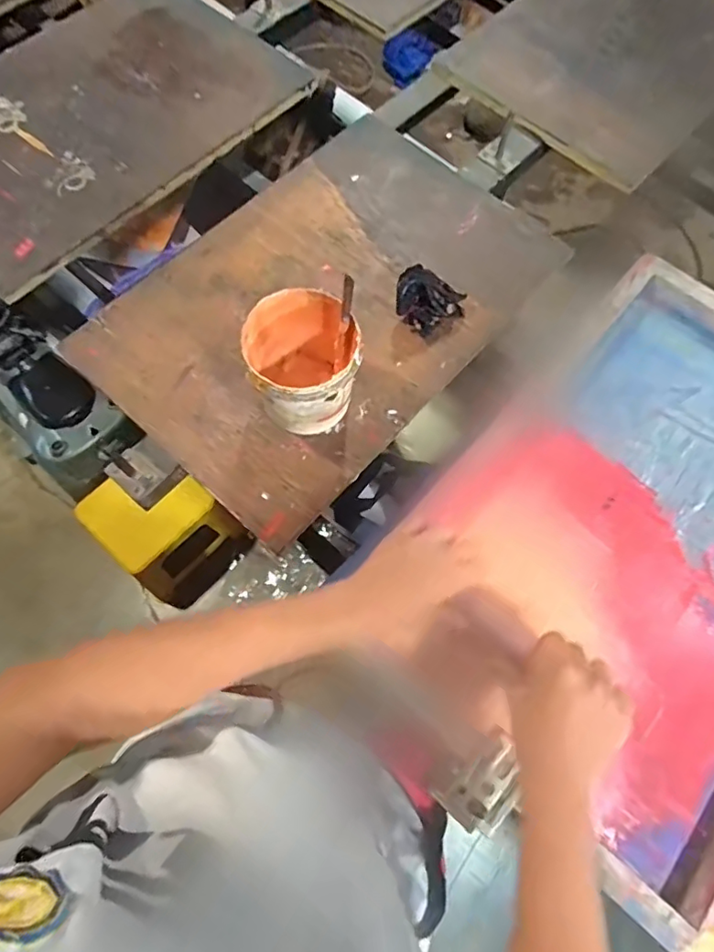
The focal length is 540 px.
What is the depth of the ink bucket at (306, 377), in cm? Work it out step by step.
Edge pixels: (300, 288), (300, 435)
True size: about 16.9 cm
Apparent size = 435 - 288 = 147 px
Depth = focal length * true size / apparent size = 540 * 16.9 / 147 = 62.1 cm
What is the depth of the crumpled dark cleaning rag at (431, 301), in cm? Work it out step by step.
Edge pixels: (399, 275), (463, 317)
True size: about 9.8 cm
Apparent size = sqrt((463 - 399)^2 + (317 - 275)^2) = 77 px
Depth = focal length * true size / apparent size = 540 * 9.8 / 77 = 68.7 cm
